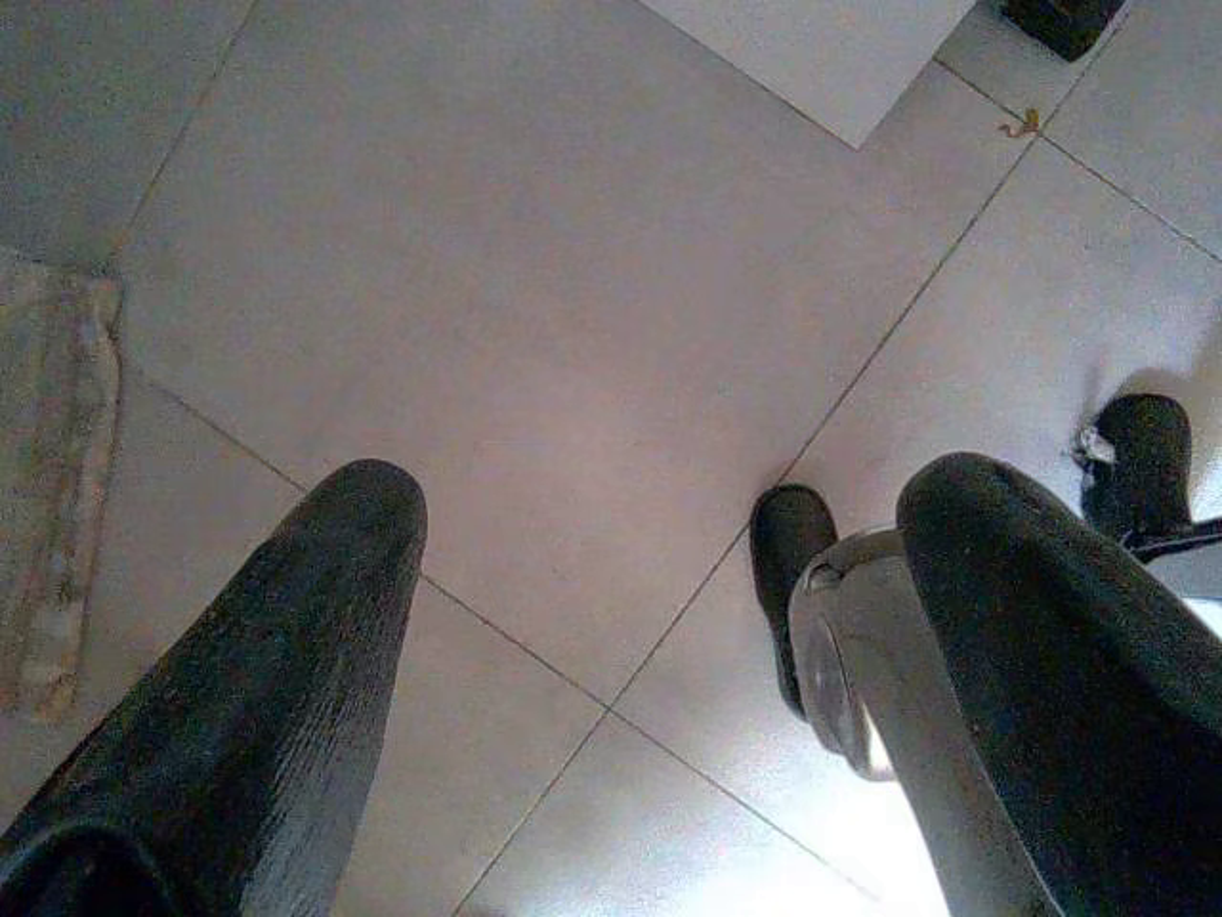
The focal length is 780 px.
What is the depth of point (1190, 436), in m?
0.579
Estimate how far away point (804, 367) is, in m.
0.599
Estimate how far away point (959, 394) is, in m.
0.592
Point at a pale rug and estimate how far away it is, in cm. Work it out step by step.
Position in the image: (48, 480)
Opposite edges: (61, 270), (61, 717)
Apparent span = 717 - 270 = 447 px
True span ~ 38.8 cm
Distance = focal length * true span / apparent span = 780 * 38.8 / 447 = 67.7 cm
